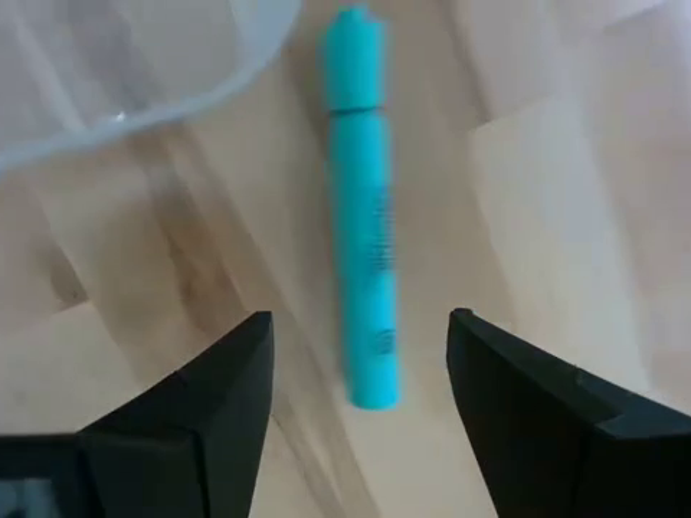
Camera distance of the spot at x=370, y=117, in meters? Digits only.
0.140

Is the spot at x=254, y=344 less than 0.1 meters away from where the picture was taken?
yes

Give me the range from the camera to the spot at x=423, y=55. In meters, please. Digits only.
0.149

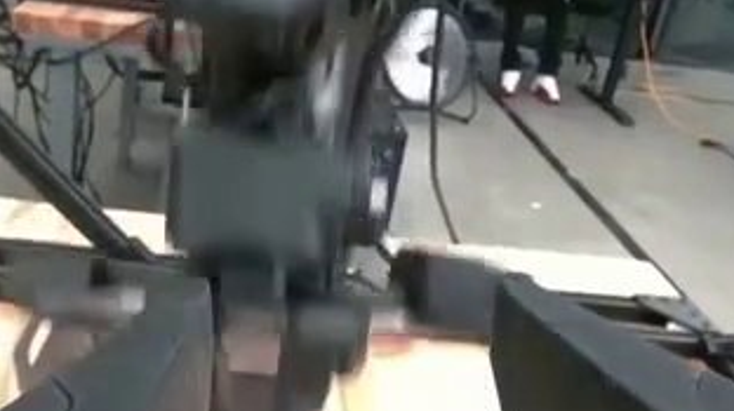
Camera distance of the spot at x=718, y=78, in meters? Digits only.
5.304

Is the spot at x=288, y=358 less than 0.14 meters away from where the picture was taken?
no

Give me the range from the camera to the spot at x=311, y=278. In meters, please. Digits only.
0.258

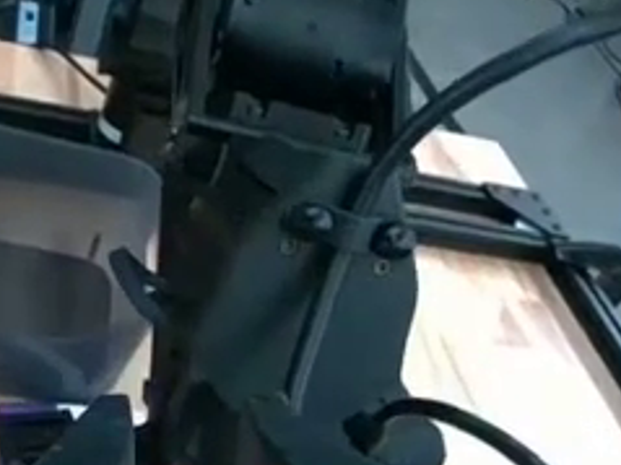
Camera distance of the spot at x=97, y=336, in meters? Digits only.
0.415

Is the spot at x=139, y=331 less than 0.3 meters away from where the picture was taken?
no

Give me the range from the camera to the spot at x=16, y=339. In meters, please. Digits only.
0.404

